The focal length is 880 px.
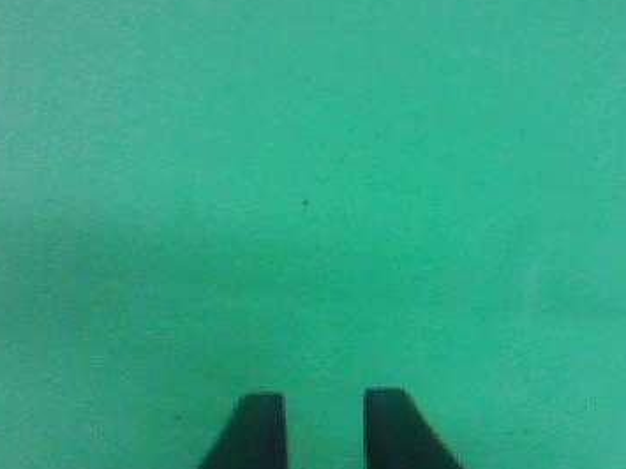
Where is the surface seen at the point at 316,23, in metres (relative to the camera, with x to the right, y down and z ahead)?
(0.001, -0.048, 0.201)

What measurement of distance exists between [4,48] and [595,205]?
15.1 cm

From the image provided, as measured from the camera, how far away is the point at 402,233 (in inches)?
8.67

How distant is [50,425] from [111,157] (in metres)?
0.064

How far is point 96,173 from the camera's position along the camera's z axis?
0.637ft

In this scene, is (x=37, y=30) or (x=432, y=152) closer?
(x=37, y=30)

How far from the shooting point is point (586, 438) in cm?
25.1

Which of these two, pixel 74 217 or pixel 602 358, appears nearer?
pixel 74 217

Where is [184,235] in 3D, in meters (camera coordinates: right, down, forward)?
(-0.030, 0.000, 0.203)

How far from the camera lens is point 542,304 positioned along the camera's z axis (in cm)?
23.7

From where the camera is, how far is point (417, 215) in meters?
0.220

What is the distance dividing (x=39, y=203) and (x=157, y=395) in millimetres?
54

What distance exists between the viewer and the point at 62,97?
18.9cm

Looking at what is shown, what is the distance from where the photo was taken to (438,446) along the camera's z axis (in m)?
0.100

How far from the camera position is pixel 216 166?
202mm

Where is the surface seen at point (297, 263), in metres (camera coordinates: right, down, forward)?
(-0.004, 0.007, 0.213)

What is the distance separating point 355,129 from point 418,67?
2.1 centimetres

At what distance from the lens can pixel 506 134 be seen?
222 millimetres

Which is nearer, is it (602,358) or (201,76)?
(201,76)

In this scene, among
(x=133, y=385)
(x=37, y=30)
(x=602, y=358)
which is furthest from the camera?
(x=602, y=358)

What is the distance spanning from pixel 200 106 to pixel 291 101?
0.021 meters

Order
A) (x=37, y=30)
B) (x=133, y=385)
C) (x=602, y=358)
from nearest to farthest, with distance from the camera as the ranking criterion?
(x=37, y=30)
(x=133, y=385)
(x=602, y=358)

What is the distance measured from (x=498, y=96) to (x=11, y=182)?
0.117 metres
